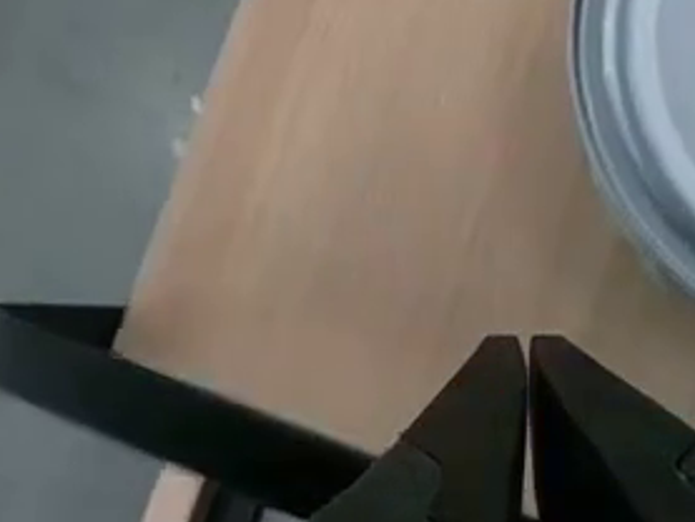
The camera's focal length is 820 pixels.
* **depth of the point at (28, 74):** 1157 mm.
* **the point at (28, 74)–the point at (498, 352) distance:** 1179 mm.
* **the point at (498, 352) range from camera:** 100 mm.
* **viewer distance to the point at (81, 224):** 1116 mm.
